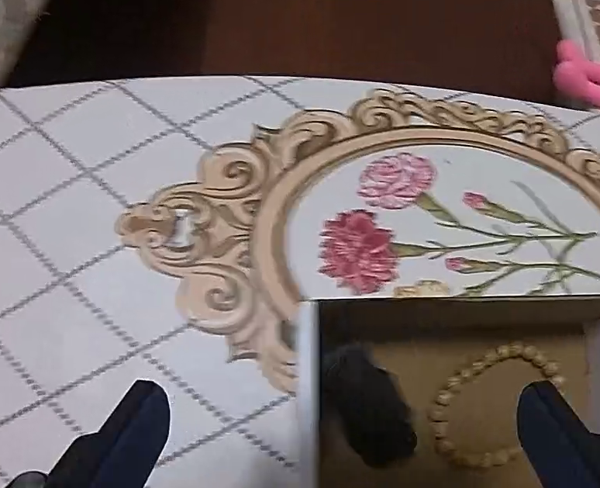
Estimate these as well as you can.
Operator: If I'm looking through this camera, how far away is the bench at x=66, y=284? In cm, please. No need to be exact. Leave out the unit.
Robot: 25
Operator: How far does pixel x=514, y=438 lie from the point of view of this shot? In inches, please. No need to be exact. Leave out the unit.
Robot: 9
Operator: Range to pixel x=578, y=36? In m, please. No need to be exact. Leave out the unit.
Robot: 0.66
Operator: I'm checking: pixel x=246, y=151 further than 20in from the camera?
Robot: no
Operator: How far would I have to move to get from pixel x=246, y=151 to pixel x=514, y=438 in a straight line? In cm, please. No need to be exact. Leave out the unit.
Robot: 23
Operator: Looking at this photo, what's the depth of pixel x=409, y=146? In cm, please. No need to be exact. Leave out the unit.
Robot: 29
